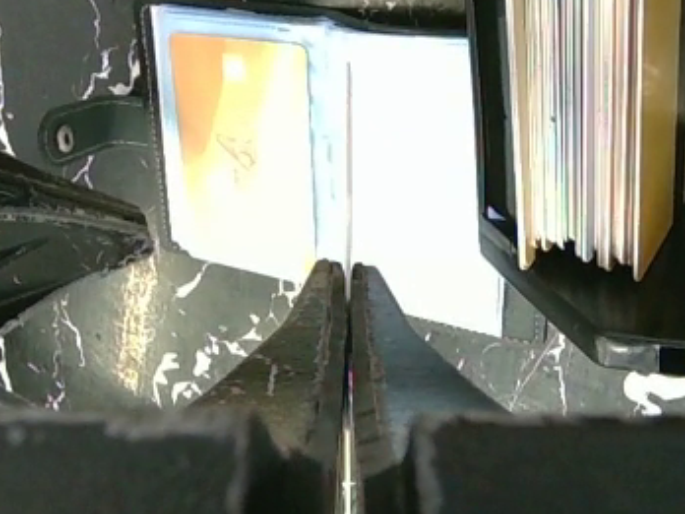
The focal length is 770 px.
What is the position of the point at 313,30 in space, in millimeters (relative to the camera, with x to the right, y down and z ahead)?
(-9, -71, 237)

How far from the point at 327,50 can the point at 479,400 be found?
17.3 centimetres

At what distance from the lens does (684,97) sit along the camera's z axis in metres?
0.194

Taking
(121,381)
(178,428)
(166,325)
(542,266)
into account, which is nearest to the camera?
(178,428)

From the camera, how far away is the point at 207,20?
0.253 m

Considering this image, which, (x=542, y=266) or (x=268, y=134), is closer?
(x=542, y=266)

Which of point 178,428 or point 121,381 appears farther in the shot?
point 121,381

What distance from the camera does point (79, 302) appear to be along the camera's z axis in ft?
1.186

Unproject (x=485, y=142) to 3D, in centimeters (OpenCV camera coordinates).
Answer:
(3.9, -3.1, 20.6)

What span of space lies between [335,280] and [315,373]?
0.043 metres

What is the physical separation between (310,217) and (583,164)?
0.380 ft

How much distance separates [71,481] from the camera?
0.034m

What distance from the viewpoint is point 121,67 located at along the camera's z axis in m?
0.290

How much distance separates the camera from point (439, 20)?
0.756 ft

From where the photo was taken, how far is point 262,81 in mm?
252

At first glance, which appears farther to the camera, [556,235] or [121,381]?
[121,381]

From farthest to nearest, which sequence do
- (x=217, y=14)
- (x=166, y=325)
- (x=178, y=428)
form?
1. (x=166, y=325)
2. (x=217, y=14)
3. (x=178, y=428)

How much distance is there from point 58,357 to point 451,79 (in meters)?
0.261

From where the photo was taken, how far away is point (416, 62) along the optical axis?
21.8cm

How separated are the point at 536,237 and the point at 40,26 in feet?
0.710

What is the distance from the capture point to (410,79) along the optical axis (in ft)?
0.728

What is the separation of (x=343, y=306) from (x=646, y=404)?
0.592 ft

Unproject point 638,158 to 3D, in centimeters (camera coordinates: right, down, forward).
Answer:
(6.5, -2.2, 16.6)
